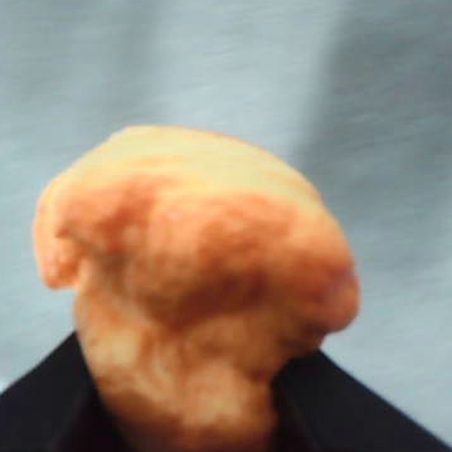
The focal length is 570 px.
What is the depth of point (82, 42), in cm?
24.2
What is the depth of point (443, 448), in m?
0.067
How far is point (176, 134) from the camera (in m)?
0.097
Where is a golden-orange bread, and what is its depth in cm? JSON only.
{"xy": [192, 292], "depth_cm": 7.4}
